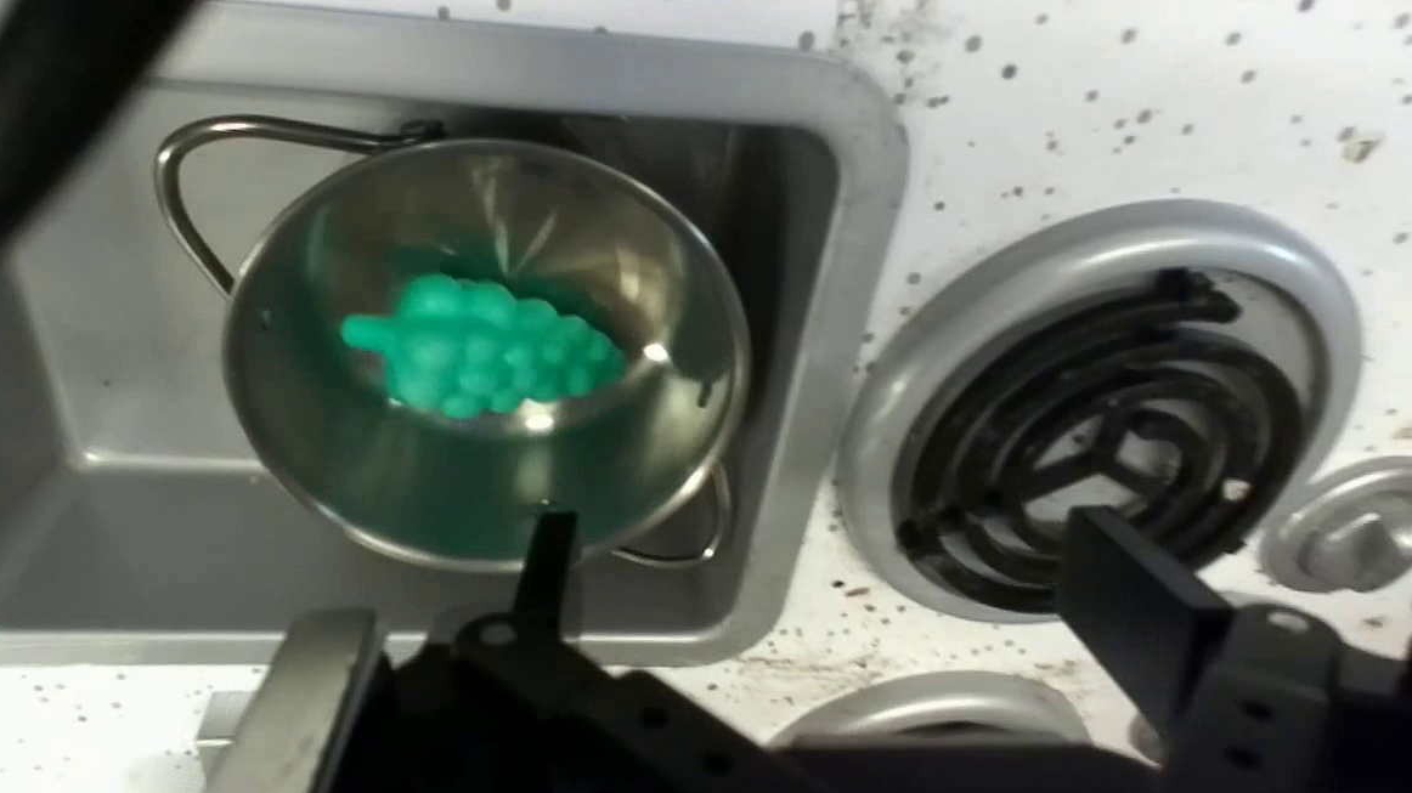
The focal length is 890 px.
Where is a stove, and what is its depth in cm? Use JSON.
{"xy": [1096, 456], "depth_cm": 23.9}
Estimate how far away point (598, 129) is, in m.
0.22
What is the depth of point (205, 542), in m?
0.29
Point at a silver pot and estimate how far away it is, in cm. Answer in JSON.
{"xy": [466, 503], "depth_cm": 24.4}
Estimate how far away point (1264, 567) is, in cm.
27.2
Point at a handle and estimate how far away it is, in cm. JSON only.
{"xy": [676, 564], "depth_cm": 25.9}
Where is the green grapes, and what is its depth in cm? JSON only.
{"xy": [485, 347], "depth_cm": 22.0}
